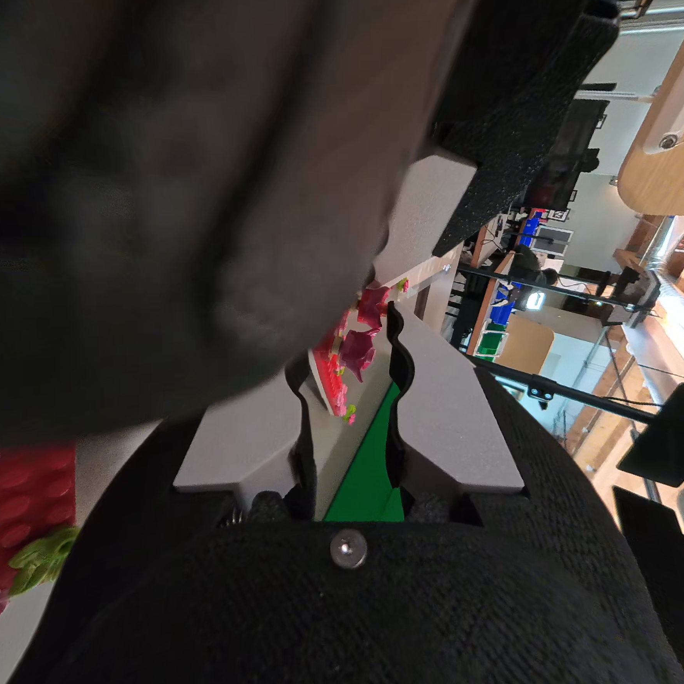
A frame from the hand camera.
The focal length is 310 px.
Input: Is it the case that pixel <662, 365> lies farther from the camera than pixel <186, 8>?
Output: yes
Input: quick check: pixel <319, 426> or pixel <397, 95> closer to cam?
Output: pixel <397, 95>
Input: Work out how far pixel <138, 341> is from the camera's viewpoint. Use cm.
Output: 3.3
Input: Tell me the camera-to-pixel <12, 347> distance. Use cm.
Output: 3.1
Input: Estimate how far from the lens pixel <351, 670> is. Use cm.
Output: 4.0
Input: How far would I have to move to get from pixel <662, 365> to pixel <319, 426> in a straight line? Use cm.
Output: 504.7
